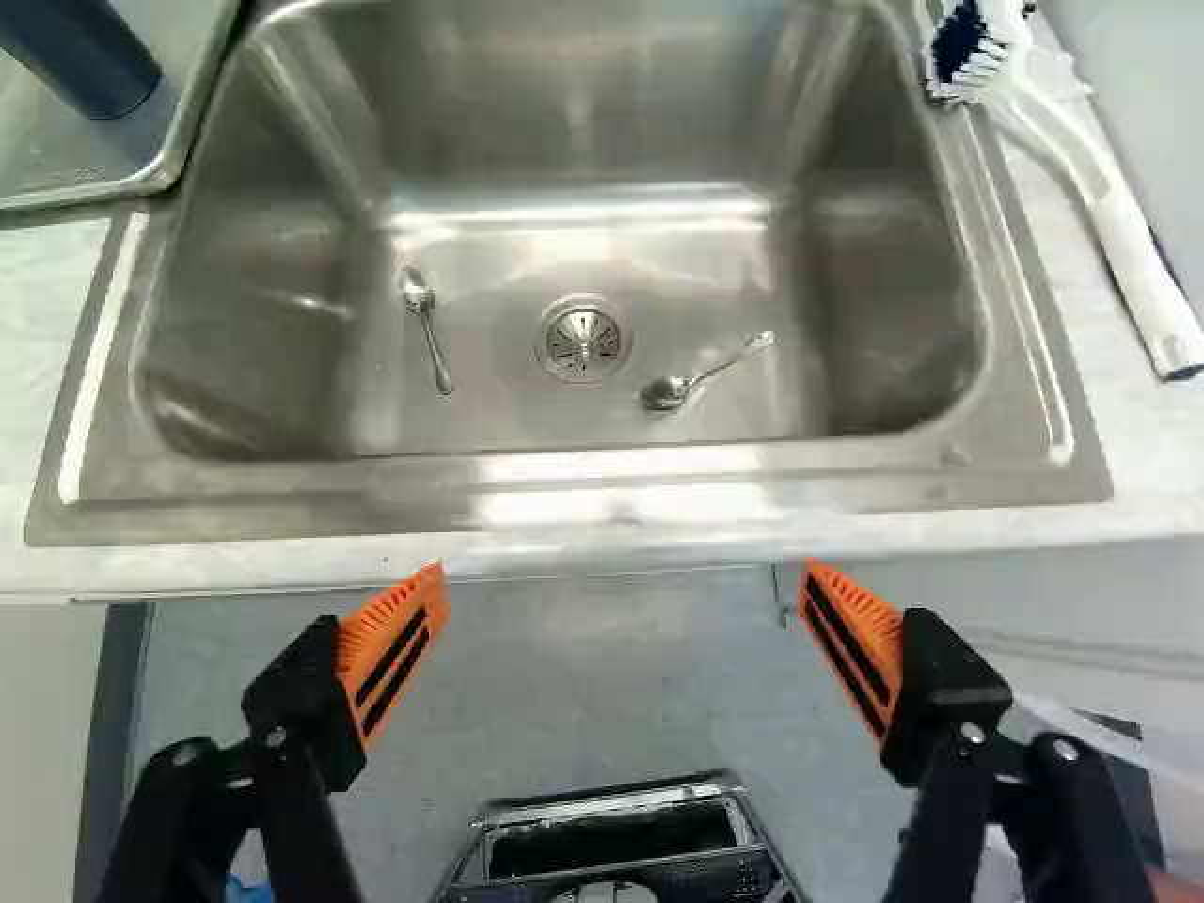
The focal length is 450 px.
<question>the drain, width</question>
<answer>approx. 10.1cm</answer>
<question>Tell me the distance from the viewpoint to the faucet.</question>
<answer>approx. 50.7cm</answer>
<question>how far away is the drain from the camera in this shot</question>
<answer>approx. 51.6cm</answer>
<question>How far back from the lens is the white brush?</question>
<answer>approx. 28.7cm</answer>
